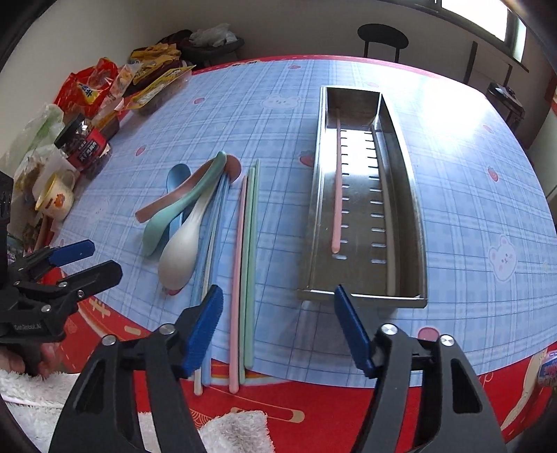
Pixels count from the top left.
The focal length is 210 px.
- Estimate how far the surface at (387, 158) lies from the surface at (367, 81) in the physical scene.
[A] 17 in
[B] 9 in
- B
- Not the pixel distance, the real one: how far is the surface at (387, 338) from the surface at (274, 199)?
[A] 1 in
[B] 7 in
[C] 3 in
[D] 2 in
- B
- I'd like the distance from the camera to the surface at (401, 228).
[A] 4 in
[B] 7 in
- B
